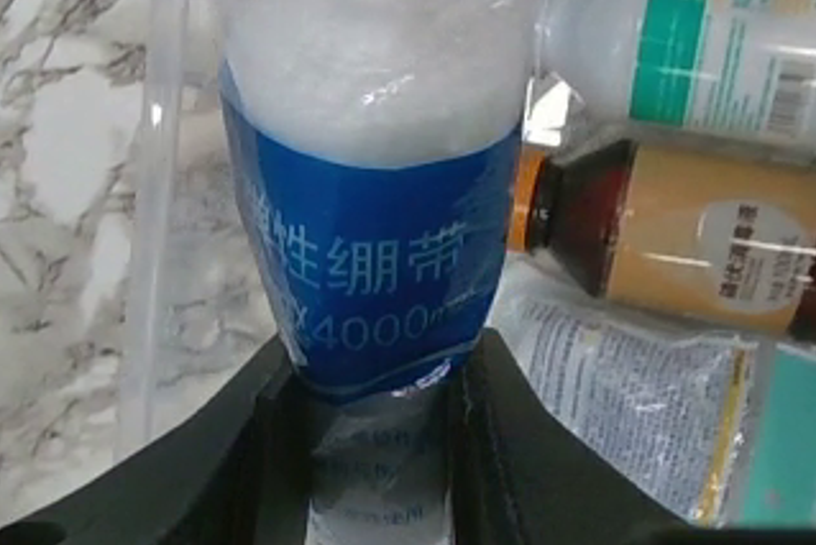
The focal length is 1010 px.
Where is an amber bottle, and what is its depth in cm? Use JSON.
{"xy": [674, 231], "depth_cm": 25.5}
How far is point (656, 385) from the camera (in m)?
0.262
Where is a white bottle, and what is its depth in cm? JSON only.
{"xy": [755, 57], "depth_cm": 24.4}
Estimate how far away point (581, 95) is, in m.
0.269
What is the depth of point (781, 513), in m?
0.251
